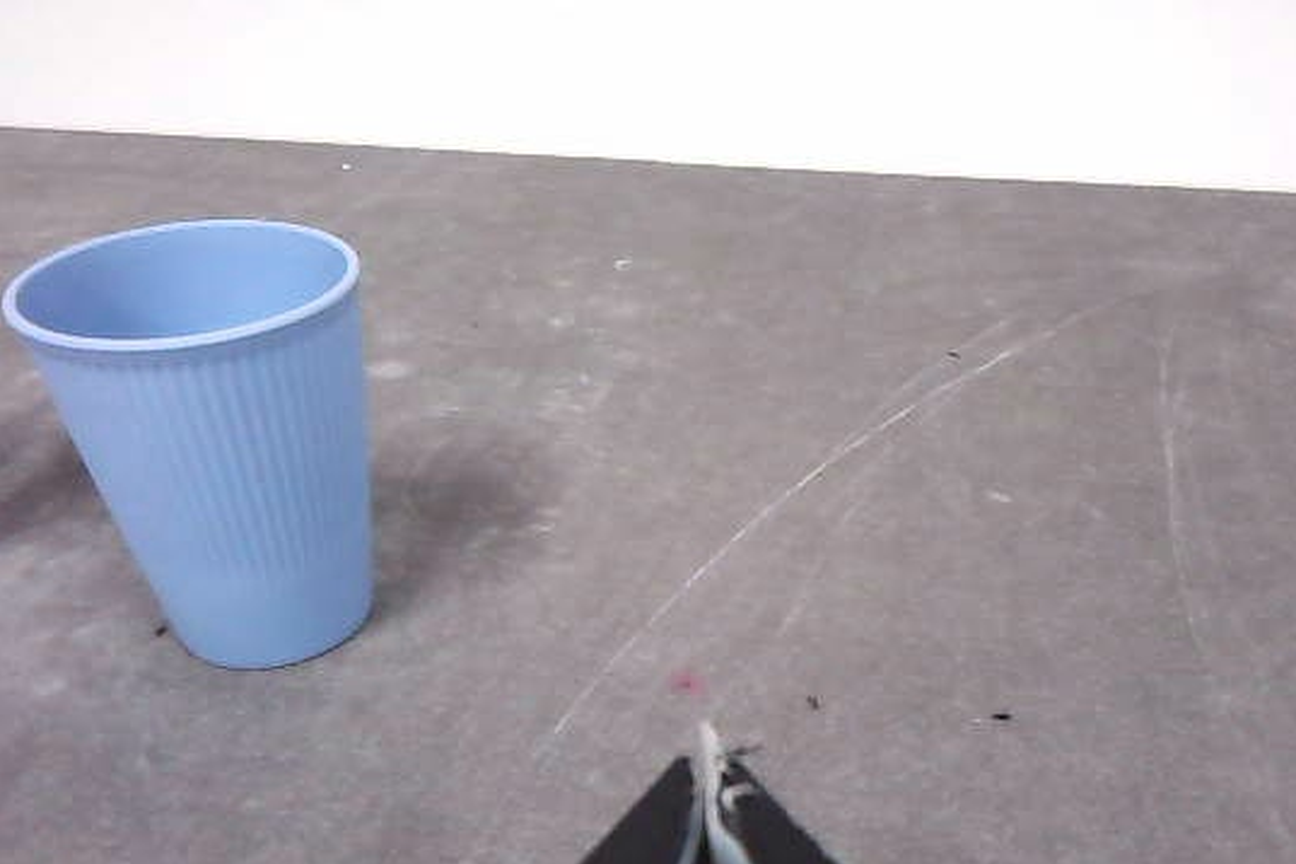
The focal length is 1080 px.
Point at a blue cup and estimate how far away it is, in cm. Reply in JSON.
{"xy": [194, 343], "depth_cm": 24.8}
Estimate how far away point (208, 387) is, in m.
0.254
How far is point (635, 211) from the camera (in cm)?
63.5
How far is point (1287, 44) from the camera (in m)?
0.632
